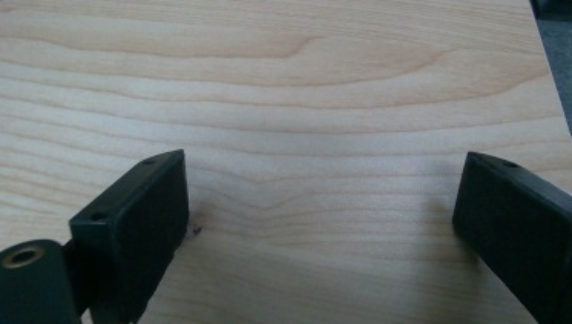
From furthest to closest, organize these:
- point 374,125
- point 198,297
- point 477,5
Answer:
point 477,5 > point 374,125 > point 198,297

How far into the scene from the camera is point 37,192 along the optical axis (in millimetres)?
108

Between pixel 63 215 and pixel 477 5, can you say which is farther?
pixel 477 5

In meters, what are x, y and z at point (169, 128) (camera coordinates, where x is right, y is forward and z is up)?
(-0.041, 0.118, 0.012)

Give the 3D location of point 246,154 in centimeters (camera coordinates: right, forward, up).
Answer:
(-1.3, 11.3, 0.3)

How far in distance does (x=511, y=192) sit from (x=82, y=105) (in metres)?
0.138

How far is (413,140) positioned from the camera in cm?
11.5

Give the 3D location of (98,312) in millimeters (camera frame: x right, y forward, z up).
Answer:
(-36, 65, -29)

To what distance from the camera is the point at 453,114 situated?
119 mm

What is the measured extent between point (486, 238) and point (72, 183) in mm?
122

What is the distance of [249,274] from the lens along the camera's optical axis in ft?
0.316

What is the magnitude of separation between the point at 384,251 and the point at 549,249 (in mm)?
42

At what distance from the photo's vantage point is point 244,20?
0.464ft

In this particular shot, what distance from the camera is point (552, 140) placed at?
114mm

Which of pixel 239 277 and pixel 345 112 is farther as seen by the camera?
pixel 345 112

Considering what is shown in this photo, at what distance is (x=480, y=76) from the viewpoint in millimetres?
127

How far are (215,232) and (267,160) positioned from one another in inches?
1.13

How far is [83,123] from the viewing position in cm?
12.0

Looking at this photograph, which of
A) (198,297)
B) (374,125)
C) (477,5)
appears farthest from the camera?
(477,5)

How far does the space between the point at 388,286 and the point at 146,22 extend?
13.9cm

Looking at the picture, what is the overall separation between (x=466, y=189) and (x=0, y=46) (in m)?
0.181

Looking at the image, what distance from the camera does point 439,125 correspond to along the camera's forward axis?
11.7 centimetres

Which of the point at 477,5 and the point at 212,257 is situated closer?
the point at 212,257
